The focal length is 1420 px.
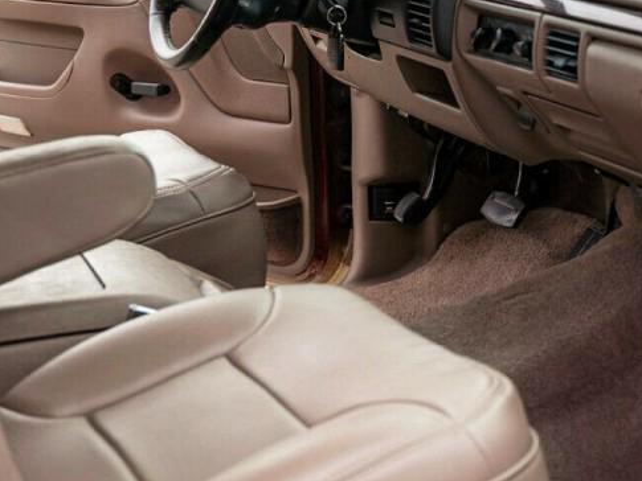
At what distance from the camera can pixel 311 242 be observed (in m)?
3.25

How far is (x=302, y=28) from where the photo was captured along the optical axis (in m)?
3.01

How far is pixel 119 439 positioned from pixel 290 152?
5.33ft

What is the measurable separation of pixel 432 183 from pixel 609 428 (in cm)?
83

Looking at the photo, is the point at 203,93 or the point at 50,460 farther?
the point at 203,93

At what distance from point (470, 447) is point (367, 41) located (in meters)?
1.46

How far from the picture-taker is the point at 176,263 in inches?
94.2

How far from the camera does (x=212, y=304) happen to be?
186 cm

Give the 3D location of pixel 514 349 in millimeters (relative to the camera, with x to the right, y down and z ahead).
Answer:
(371, 210, 2718)

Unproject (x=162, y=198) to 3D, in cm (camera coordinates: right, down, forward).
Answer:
(-28, -7, 253)

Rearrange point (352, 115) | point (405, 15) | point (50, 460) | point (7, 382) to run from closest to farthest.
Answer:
point (50, 460)
point (7, 382)
point (405, 15)
point (352, 115)

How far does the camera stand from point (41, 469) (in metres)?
1.58

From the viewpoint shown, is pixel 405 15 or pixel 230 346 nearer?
pixel 230 346

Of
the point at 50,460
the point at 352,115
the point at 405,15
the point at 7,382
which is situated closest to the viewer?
the point at 50,460

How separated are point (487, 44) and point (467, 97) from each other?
17 cm

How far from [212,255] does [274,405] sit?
39.7 inches

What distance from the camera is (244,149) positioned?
10.6ft

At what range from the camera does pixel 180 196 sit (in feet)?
8.38

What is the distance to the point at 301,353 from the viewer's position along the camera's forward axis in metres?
1.73

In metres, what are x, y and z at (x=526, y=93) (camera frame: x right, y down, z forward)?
(0.36, -0.26, 2.46)

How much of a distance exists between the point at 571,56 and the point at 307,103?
41.1 inches

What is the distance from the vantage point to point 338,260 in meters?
3.24

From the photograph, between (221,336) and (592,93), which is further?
(592,93)
